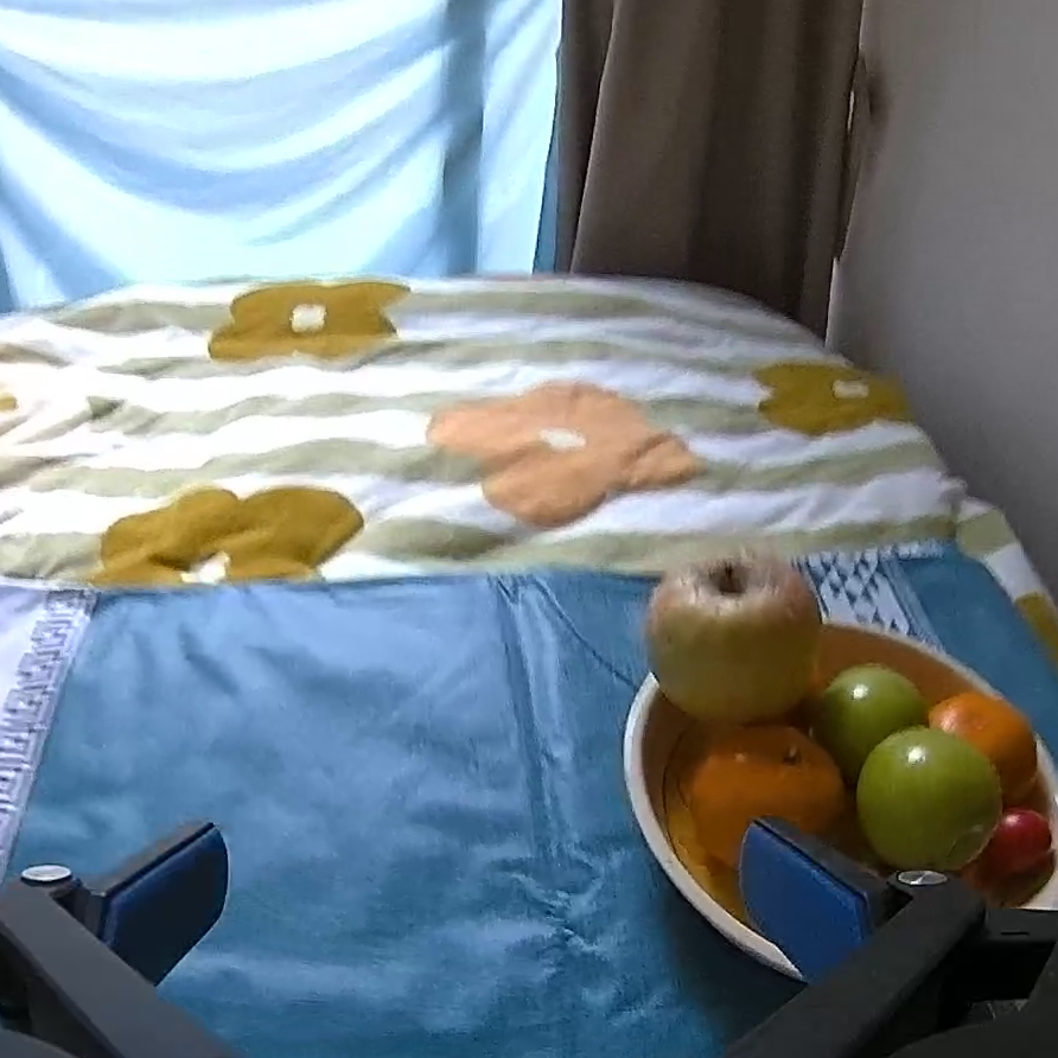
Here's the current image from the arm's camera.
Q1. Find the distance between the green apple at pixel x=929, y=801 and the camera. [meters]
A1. 0.278 meters

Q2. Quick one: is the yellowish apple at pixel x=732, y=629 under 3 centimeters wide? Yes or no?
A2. no

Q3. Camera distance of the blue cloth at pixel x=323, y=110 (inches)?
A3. 54.9 inches

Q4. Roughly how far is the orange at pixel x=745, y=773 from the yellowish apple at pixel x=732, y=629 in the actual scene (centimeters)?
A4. 5.5 centimeters

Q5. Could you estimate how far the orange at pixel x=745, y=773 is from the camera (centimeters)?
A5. 31.9 centimeters

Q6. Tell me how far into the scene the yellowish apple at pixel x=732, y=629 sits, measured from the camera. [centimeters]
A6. 32.7 centimeters

